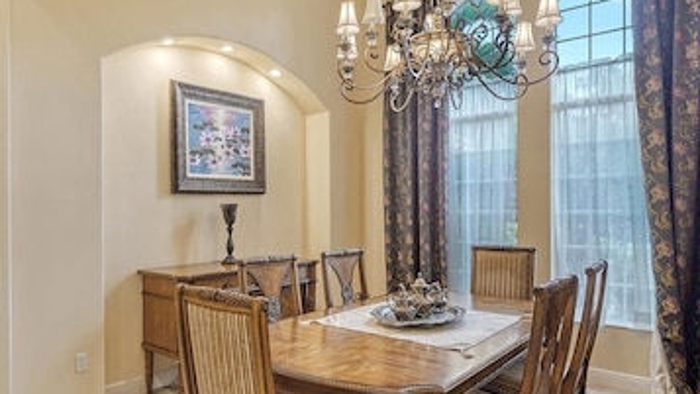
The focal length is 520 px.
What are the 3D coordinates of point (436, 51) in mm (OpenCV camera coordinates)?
(424, -740, 2718)

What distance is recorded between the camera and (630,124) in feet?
13.1

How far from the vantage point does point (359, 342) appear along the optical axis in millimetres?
2340

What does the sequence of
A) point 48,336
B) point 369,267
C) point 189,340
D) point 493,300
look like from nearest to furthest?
point 189,340 < point 48,336 < point 493,300 < point 369,267

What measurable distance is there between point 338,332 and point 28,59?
2322 mm

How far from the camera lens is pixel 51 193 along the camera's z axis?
290 cm

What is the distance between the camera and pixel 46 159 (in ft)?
9.44

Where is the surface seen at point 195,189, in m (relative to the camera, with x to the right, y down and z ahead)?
(-1.25, -0.06, 4.02)

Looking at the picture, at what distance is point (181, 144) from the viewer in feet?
12.8

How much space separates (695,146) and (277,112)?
127 inches

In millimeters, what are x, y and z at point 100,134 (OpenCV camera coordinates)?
(-1616, -404, 3178)

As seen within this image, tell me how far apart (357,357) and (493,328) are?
83 centimetres

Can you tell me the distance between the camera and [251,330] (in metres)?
1.57

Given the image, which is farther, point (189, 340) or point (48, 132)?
point (48, 132)

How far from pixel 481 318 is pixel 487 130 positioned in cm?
224

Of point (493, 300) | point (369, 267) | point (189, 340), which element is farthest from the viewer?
point (369, 267)

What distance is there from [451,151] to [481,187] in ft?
1.36

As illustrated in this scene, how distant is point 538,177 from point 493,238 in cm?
64

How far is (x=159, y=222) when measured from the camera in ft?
12.5

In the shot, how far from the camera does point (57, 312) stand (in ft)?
9.56

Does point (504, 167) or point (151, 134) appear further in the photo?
point (504, 167)

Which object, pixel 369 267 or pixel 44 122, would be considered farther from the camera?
pixel 369 267

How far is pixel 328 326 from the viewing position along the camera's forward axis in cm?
263
